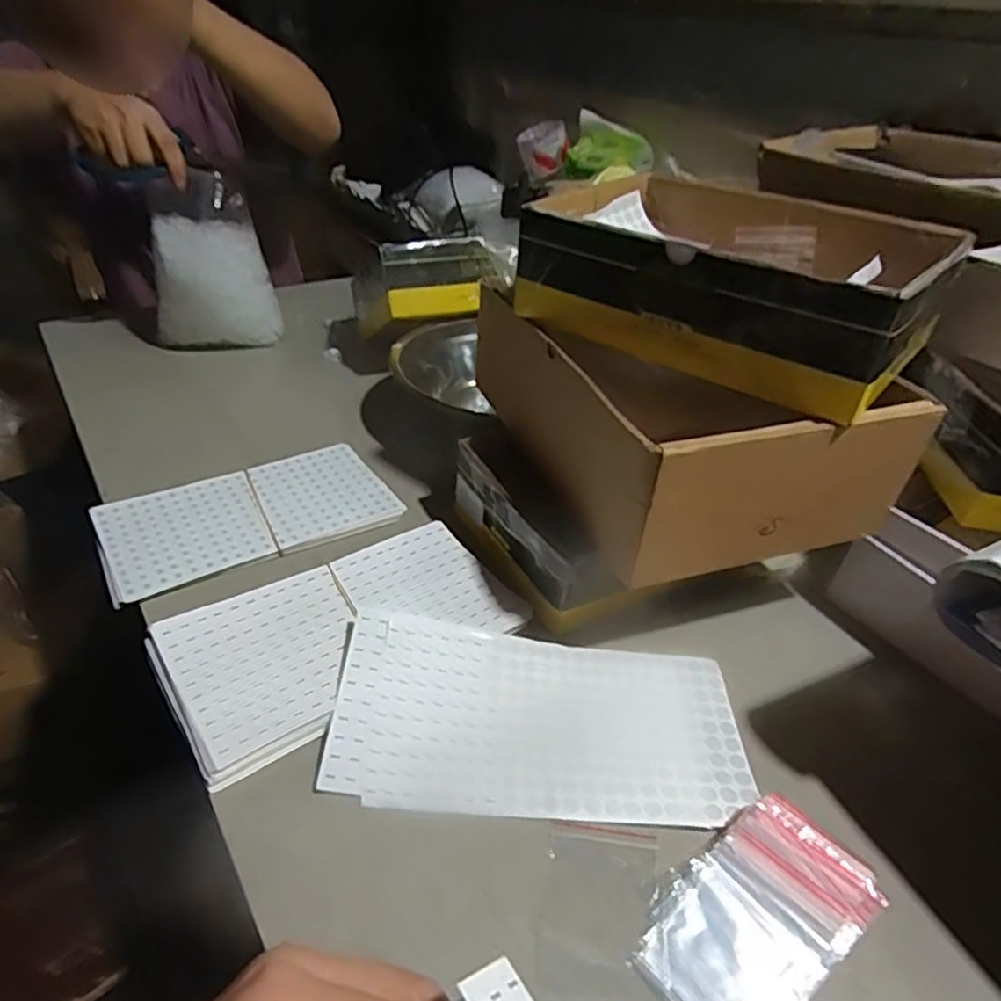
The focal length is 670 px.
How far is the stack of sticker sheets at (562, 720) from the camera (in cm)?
42.2
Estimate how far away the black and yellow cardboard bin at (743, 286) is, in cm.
47.8
